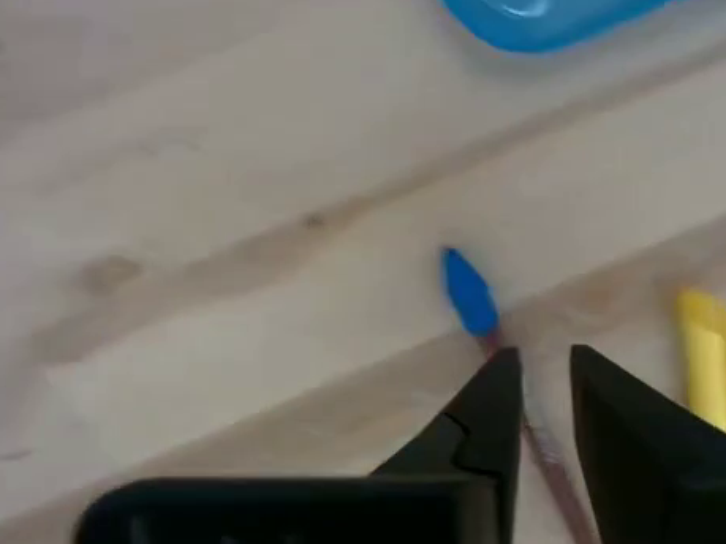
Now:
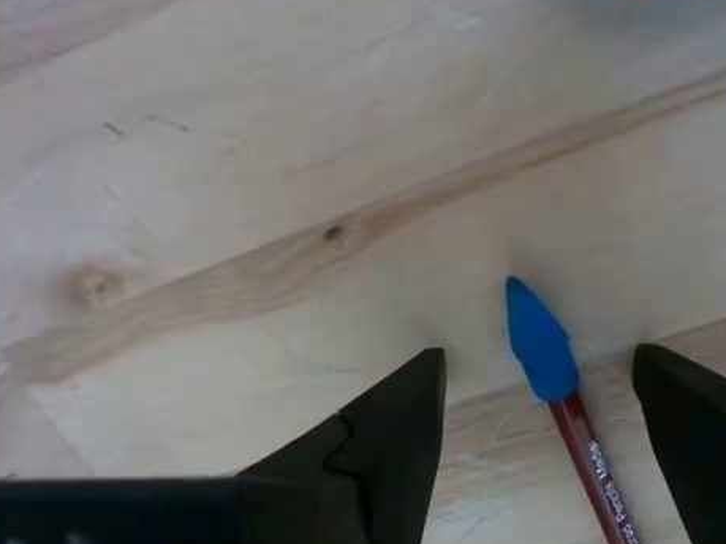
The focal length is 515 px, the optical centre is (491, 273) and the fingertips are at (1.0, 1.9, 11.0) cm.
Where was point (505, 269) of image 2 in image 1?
[440, 242]
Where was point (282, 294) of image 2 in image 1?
[276, 270]
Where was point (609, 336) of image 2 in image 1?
[518, 286]
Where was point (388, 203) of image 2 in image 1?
[356, 200]
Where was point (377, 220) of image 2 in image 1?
[350, 211]
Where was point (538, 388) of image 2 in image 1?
[470, 330]
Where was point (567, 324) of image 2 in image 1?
[487, 280]
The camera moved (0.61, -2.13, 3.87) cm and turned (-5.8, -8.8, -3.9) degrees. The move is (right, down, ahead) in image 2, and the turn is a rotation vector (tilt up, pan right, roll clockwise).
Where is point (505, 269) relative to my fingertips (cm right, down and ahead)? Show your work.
Same point in image 1: (440, 242)
Lens distortion: small
Without the rotation = (440, 242) rotated by (5.8, 8.8, 3.9) degrees = (523, 189)
Parallax in y = 189 - 269 = -80 px
Pixels from centre = 189 - 273 = -84 px
Depth = (focal length * move down - pixels from centre * move ahead) / parallax = (515 * (-2.13) - (-84) * 3.87) / (-80) = (-1096.95 - (-325.08)) / (-80) = -771.87 / (-80) = 9.6 cm
Right of the camera = (x - centre x) * depth / focal length = (505 - 491) * 9.6 / 515 = 0.3 cm
Down from the camera = (y - centre y) * depth / focal length = (269 - 273) * 9.6 / 515 = -0.1 cm
From the fingertips = (right, down, depth) - fingertips = (0.3, -0.1, 9.6) - (1.0, 1.9, 11.0) = (-0.7, -2.0, -1.4) cm
Between the fingers? no
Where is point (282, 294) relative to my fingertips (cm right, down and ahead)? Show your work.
Same point in image 1: (276, 270)
Lens distortion: small
Without the rotation = (276, 270) rotated by (5.8, 8.8, 3.9) degrees = (365, 208)
Parallax in y = 208 - 294 = -86 px
Pixels from centre = 208 - 273 = -65 px
Depth = (focal length * move down - pixels from centre * move ahead) / parallax = (515 * (-2.13) - (-65) * 3.87) / (-86) = (-1096.95 - (-251.55)) / (-86) = -845.4 / (-86) = 9.8 cm
Right of the camera = (x - centre x) * depth / focal length = (282 - 491) * 9.8 / 515 = -4.0 cm
Down from the camera = (y - centre y) * depth / focal length = (294 - 273) * 9.8 / 515 = 0.4 cm
From the fingertips = (right, down, depth) - fingertips = (-4.0, 0.4, 9.8) - (1.0, 1.9, 11.0) = (-5.0, -1.5, -1.2) cm
Between the fingers? no
